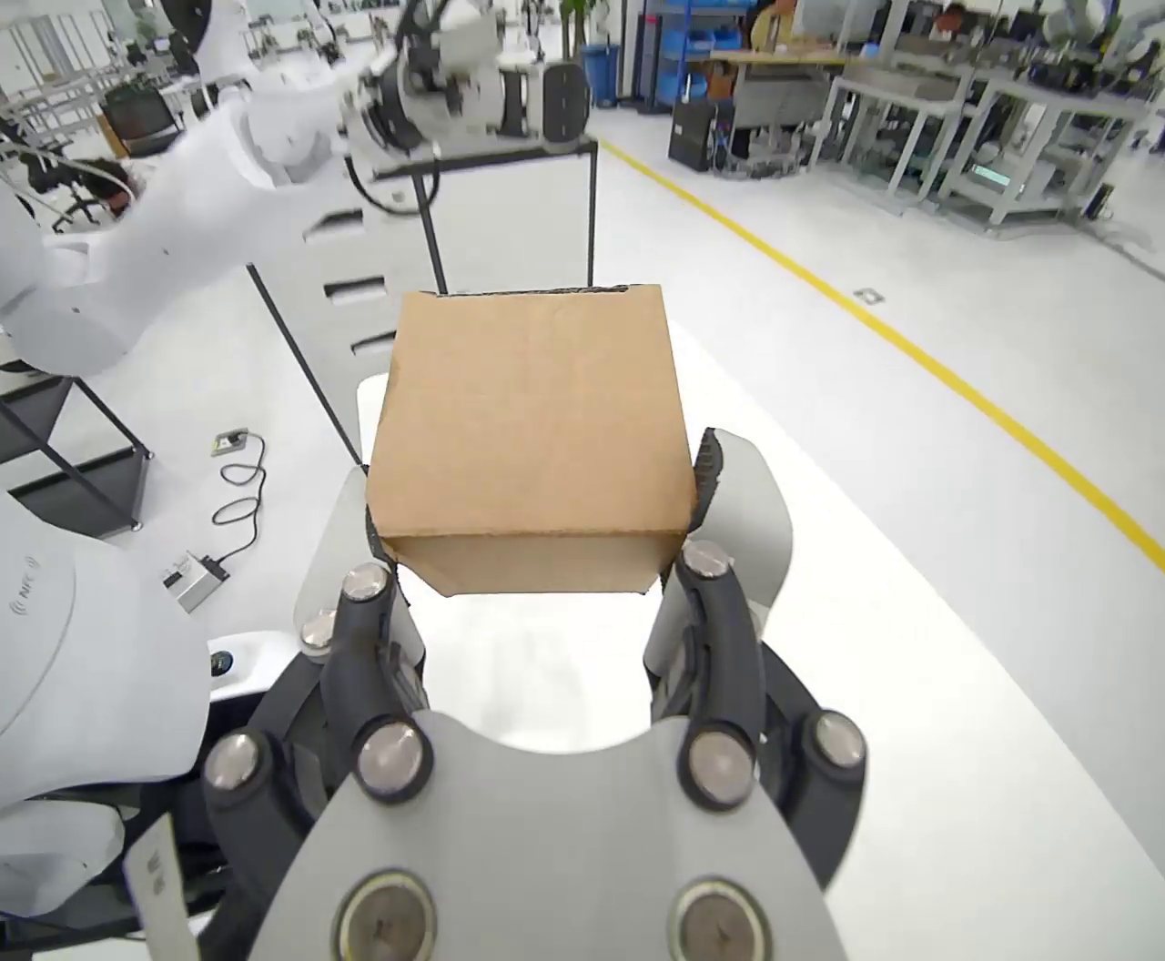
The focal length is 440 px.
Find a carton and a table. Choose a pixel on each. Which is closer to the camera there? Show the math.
Carton: pixel (532, 410), depth ≈ 11.3 cm
Table: pixel (546, 637), depth ≈ 46.2 cm
Comparison: 11.3 < 46.2
Answer: carton
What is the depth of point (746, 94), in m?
2.954
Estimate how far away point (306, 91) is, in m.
0.336
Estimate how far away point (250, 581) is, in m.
1.282
